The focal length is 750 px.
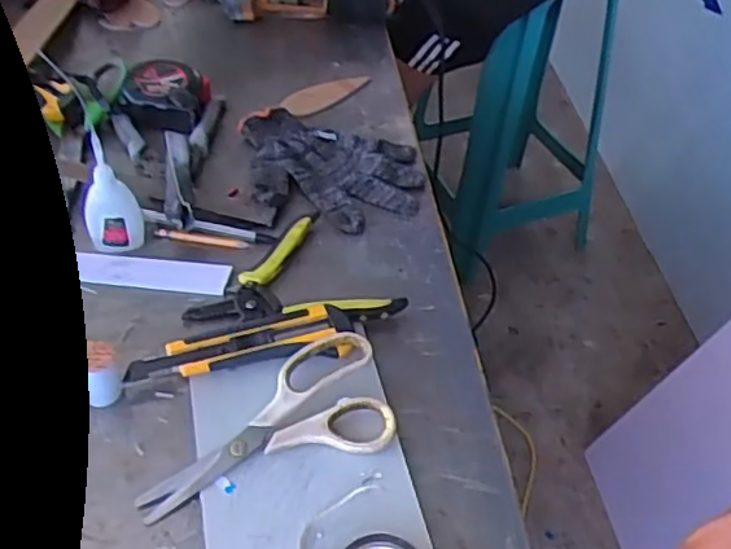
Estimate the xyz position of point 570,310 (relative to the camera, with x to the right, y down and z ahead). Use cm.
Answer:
(45.3, 7.9, 165.4)

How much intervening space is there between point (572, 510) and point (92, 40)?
106.8 centimetres

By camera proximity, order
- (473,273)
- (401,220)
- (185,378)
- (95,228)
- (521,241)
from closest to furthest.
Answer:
1. (185,378)
2. (95,228)
3. (401,220)
4. (473,273)
5. (521,241)

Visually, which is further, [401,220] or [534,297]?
[534,297]

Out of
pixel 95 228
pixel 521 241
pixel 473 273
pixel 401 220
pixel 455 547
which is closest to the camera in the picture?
pixel 455 547

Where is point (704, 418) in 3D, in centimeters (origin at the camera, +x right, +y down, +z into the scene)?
(53.5, 22.8, 118.4)

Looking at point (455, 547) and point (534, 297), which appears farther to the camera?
point (534, 297)

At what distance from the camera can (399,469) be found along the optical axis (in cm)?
50.9

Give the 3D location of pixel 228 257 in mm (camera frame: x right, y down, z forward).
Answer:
(-118, -15, 648)

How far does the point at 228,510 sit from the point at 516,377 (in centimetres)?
108.4

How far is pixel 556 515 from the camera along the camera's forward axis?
4.294 ft

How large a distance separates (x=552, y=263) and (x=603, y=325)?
0.717 feet

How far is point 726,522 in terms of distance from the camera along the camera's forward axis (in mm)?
340

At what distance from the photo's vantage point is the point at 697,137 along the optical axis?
1798 mm

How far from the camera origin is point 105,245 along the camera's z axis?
0.637 metres

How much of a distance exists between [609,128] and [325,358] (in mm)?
1447

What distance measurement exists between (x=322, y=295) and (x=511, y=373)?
965 mm

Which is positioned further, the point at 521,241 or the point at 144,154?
the point at 521,241

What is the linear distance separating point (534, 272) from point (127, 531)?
1406 mm

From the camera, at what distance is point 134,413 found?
1.763 feet

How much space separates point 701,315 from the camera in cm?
201.1

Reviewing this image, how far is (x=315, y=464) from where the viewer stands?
507 millimetres

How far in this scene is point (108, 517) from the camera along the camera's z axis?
479mm
